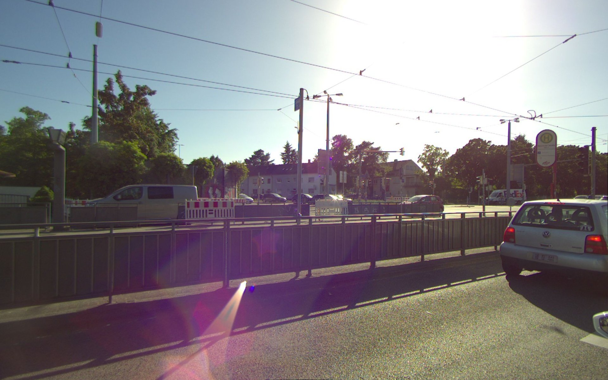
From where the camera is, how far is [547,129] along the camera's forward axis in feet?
33.4

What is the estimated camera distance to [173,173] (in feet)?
74.3

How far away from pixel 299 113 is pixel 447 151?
76.7 meters

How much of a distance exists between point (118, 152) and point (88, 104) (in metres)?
3.35

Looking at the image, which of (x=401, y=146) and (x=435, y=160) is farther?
(x=435, y=160)

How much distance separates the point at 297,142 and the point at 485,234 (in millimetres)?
5798

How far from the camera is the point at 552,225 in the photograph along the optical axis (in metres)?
5.18

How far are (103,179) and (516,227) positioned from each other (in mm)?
21604

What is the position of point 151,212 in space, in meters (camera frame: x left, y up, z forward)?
(7.10, -0.90, 14.26)

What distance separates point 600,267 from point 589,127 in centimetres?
1070

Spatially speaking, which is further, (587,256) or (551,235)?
(551,235)

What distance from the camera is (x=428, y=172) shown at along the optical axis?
249 feet

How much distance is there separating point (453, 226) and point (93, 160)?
796 inches

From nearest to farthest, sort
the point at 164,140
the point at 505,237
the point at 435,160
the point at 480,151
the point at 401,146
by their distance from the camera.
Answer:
the point at 505,237 < the point at 401,146 < the point at 164,140 < the point at 480,151 < the point at 435,160

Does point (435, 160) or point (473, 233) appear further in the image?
point (435, 160)

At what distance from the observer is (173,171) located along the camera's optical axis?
73.0ft

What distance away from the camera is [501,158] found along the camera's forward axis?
2370 inches

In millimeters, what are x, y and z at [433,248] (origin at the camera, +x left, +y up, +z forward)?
(-2863, -1203, 6985)

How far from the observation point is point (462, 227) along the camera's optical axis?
7538mm

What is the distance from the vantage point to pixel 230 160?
3060 cm

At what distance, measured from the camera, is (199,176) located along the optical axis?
24.4m

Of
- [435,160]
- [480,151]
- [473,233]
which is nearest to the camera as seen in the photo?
[473,233]

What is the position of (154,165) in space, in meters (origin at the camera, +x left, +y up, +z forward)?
(10.60, 1.78, 21.80)
